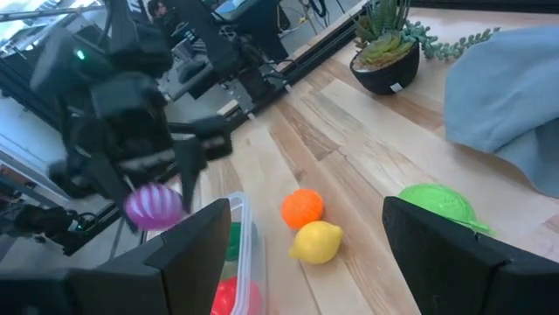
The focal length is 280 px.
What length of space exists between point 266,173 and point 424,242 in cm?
41.3

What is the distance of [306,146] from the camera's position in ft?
1.563

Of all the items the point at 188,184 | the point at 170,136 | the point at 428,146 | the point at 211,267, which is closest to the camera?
the point at 211,267

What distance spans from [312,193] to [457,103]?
7.58 inches

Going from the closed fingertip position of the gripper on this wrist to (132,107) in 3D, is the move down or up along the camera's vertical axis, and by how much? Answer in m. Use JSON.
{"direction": "up", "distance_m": 0.068}

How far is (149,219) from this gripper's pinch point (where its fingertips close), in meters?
0.201

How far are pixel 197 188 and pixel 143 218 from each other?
0.329 m

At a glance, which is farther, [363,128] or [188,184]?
[363,128]

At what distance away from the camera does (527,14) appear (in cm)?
39.6

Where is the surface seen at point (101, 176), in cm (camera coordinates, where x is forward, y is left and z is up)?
(27.6, 17.5, -1.6)

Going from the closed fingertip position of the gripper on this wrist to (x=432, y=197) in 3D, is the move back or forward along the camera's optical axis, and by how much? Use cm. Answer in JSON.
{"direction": "forward", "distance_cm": 13.8}

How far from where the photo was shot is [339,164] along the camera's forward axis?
1.322 ft

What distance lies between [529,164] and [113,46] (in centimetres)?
41.7

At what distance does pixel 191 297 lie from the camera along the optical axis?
7.2cm

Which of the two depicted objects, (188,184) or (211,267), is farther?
(188,184)

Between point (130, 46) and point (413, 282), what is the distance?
1.123 ft

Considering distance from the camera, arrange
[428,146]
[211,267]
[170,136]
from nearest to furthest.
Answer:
[211,267] → [170,136] → [428,146]

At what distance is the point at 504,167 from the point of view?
0.900 feet

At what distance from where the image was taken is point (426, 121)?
368 mm

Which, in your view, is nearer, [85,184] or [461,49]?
[85,184]

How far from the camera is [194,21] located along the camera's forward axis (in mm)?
547

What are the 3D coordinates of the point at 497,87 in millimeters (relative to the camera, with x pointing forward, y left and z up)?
(286, -220, 74)

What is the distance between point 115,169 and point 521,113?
0.380 m

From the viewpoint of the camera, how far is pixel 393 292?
254 mm

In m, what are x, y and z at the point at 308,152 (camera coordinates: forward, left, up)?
(0.462, -0.046, 0.011)

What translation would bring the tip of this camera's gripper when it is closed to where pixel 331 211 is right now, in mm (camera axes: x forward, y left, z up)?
(247, -53, -46)

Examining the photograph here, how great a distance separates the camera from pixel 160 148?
304 millimetres
